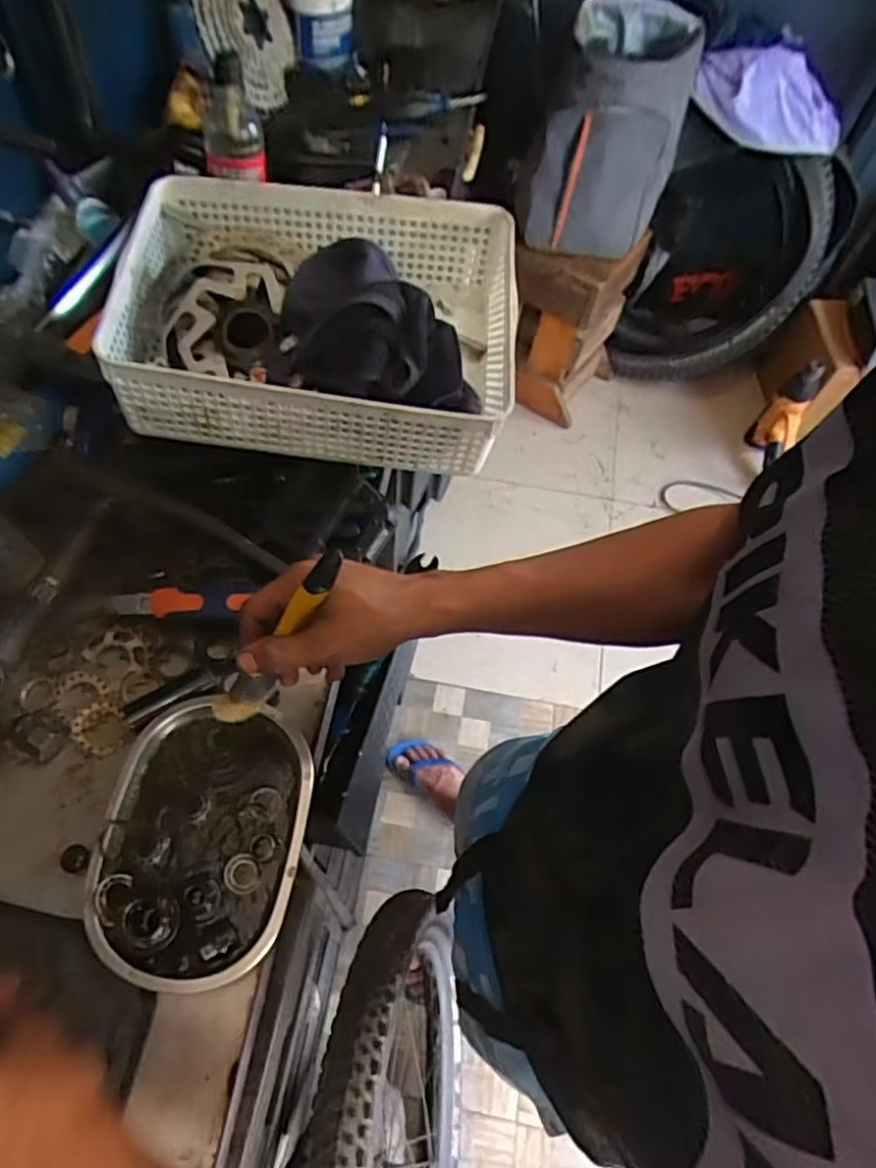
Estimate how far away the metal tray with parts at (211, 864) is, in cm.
53.2
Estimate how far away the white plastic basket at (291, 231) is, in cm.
59.3
